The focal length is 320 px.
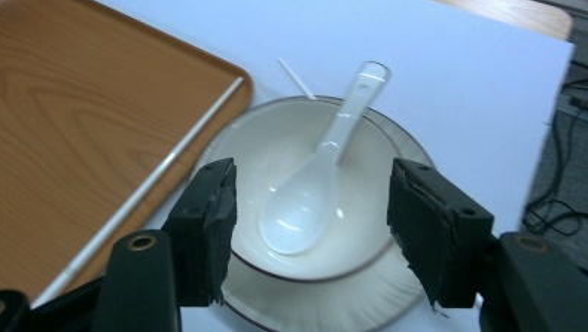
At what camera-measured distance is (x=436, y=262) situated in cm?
7.6

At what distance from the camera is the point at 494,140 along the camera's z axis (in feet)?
0.95

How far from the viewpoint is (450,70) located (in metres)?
0.33

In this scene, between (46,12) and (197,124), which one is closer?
(197,124)

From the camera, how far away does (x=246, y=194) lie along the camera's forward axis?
22.8cm

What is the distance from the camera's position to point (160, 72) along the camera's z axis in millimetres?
324

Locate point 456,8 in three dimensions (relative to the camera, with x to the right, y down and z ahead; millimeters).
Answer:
(190, -185, 381)

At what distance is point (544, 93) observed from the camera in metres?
0.32

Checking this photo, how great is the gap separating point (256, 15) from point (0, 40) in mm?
286

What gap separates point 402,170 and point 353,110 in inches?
4.49

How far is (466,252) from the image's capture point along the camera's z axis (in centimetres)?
7.1

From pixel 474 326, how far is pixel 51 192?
0.33 m

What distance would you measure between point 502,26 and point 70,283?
1.577 feet

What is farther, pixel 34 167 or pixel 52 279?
pixel 34 167

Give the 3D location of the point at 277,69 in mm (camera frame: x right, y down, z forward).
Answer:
(-17, -99, 331)

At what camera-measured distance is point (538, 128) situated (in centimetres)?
29.6

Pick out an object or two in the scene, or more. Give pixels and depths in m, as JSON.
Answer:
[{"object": "bowl", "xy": [268, 146], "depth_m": 0.231}, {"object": "spoon", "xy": [320, 171], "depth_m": 0.214}]

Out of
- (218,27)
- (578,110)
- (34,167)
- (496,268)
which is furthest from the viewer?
(578,110)
